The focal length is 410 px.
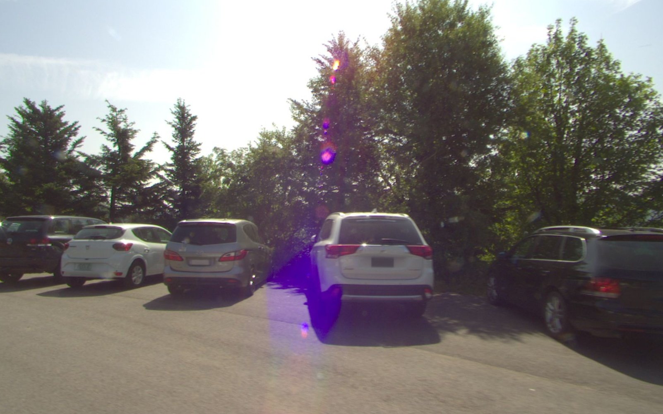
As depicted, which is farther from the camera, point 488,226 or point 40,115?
point 40,115

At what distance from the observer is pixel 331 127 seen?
15.0 metres

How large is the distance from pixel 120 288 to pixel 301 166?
6.96 m

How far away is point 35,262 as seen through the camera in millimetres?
9452

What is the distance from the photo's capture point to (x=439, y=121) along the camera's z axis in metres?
11.8

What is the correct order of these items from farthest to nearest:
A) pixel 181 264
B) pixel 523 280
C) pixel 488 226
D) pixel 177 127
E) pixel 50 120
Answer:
pixel 177 127, pixel 50 120, pixel 488 226, pixel 181 264, pixel 523 280

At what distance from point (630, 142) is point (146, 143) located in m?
22.7

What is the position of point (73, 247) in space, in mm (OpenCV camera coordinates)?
(-5901, 876, 8971)

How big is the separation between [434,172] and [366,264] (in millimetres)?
7641

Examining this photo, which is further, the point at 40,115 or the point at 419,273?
the point at 40,115

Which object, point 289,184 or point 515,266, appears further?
point 289,184

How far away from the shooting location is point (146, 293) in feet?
27.7

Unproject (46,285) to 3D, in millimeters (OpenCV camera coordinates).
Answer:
(-6873, 1828, 9427)

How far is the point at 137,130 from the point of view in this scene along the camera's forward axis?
23740 millimetres

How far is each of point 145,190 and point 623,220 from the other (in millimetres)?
21863

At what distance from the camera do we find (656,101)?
13777 millimetres

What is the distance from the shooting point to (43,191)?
19180 mm

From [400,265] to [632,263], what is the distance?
2.65m

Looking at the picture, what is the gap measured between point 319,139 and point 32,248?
30.2 ft

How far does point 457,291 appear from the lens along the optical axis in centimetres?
1005

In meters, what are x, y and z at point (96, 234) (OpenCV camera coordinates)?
(-5.60, 0.63, 9.38)

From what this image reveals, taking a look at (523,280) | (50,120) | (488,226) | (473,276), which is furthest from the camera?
(50,120)

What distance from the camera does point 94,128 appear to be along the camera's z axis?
22839mm
